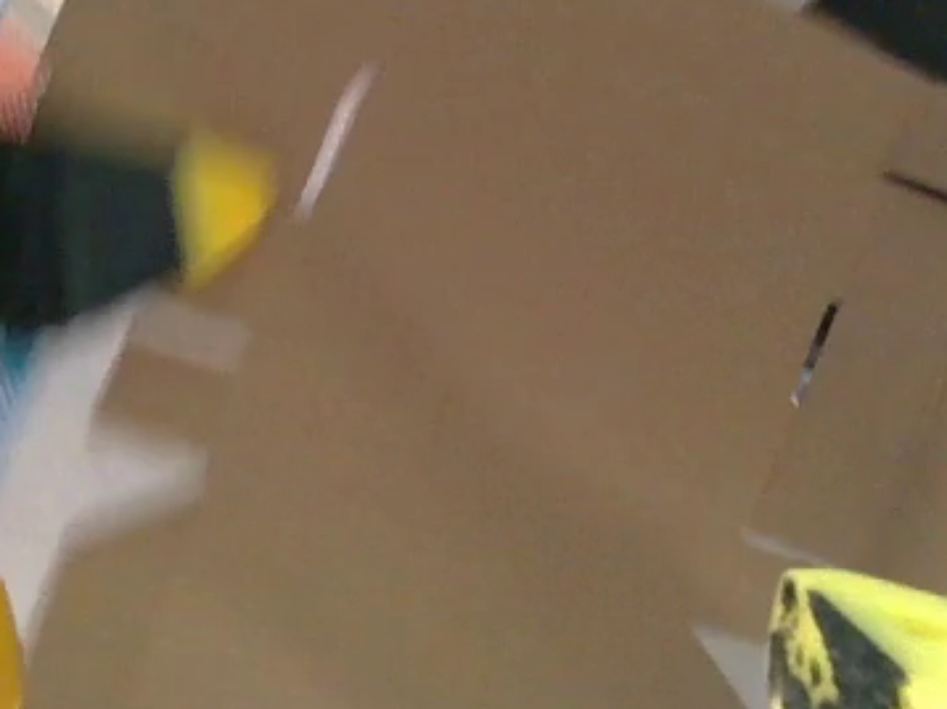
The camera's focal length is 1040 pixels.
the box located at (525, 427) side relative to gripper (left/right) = right
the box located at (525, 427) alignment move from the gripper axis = right 1.8 inches; down 5.1 inches
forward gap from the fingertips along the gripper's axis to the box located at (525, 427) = 8.0 inches
